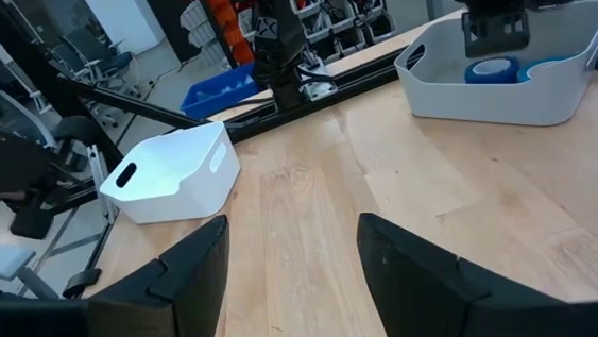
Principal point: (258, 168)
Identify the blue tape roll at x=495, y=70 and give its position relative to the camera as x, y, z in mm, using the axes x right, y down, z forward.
(302, -126, 436)
